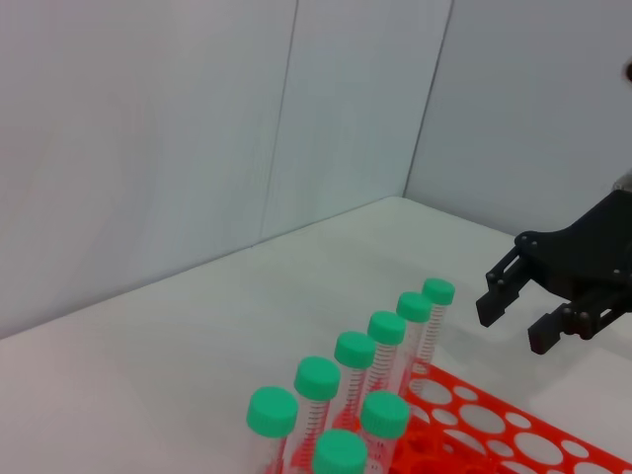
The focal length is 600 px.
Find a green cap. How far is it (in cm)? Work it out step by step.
Position in the image: (273, 410)
Opposite edges: (267, 436), (277, 387)
Apparent span = √((277 − 267)² + (436 − 387)²) = 50 px
True span ≈ 2.1 cm
Depth = focal length × true span / apparent span = 600 × 2.1 / 50 = 25.2 cm
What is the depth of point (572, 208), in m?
0.885
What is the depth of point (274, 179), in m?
0.690
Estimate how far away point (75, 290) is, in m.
0.501
